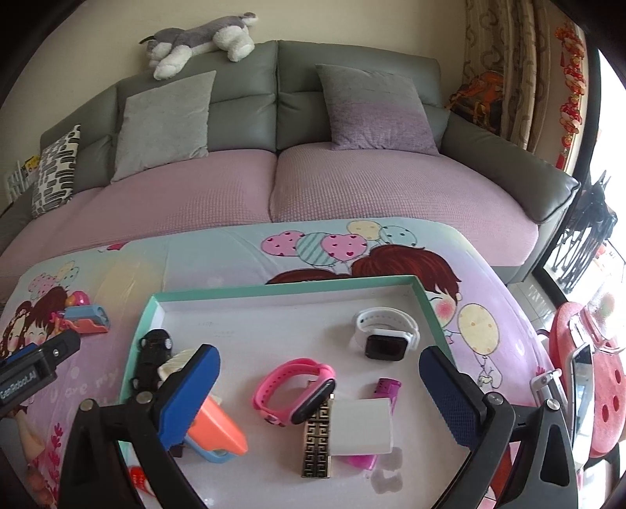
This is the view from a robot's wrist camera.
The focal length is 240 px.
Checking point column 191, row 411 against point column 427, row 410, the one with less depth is point column 191, row 411.
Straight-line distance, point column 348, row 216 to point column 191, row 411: 40.7cm.
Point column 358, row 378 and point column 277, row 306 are 10.9cm apart.
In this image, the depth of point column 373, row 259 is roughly 30.6cm.
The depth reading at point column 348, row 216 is 43.2cm.
